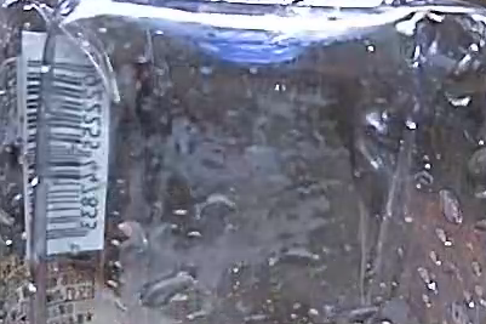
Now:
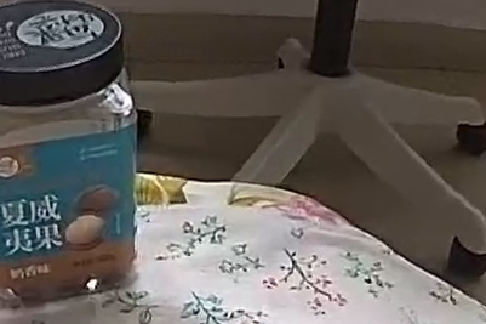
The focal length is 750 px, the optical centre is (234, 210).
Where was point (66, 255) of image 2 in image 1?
out of view
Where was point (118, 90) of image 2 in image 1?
out of view
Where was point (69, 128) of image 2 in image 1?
out of view
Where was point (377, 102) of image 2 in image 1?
hidden
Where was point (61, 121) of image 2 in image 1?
out of view
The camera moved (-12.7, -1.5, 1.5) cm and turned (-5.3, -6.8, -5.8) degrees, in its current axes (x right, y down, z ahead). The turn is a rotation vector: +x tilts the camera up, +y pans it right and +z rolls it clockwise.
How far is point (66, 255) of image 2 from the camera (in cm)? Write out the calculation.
Match in image 1: out of view, so can't triangulate
Depth ≈ 42.7 cm
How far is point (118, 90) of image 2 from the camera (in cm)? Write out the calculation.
Match in image 1: out of view, so can't triangulate
Depth ≈ 39.5 cm
